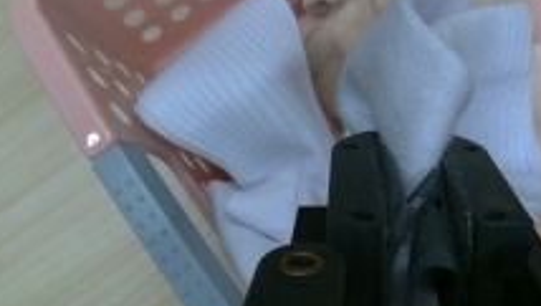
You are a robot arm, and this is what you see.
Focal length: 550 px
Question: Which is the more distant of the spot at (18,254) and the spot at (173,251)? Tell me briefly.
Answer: The spot at (18,254), by depth.

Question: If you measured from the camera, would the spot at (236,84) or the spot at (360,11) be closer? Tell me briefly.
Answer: The spot at (236,84) is closer to the camera.

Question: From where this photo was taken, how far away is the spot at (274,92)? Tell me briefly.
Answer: I'd estimate 17.7 centimeters.

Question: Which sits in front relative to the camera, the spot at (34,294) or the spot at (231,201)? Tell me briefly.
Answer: Should be the spot at (231,201).

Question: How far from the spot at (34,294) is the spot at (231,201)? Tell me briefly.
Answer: Around 12.7 centimeters, point to point.

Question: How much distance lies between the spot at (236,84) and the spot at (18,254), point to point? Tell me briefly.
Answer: Estimated: 14.7 centimeters.

